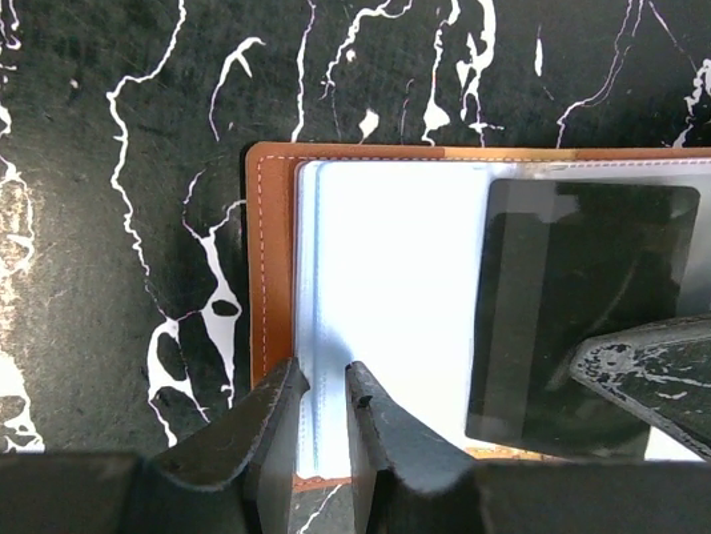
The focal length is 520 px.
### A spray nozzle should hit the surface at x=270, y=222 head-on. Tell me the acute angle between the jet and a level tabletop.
About 79 degrees

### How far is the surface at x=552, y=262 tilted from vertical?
About 60 degrees

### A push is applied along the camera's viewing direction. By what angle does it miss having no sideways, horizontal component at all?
About 23 degrees

